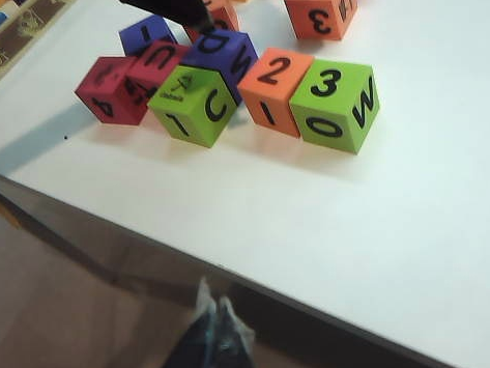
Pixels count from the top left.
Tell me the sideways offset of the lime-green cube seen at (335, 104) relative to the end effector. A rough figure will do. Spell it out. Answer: right by six centimetres
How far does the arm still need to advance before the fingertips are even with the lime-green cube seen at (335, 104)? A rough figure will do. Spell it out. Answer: twenty-four centimetres
